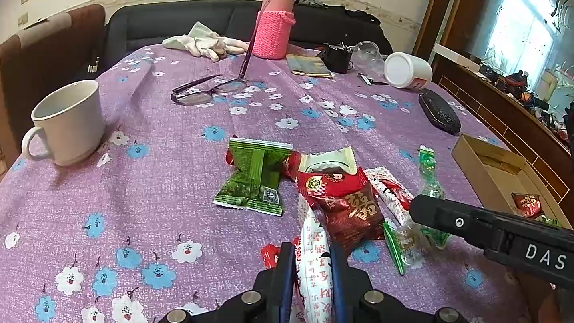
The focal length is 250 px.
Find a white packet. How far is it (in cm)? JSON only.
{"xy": [314, 284], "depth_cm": 9.7}
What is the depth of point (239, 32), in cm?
113.0
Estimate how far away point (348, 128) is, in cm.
30.8
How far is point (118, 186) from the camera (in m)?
0.160
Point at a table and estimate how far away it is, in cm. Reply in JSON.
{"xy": [114, 204], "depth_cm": 14.8}
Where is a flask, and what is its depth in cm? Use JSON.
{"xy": [276, 24], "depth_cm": 43.0}
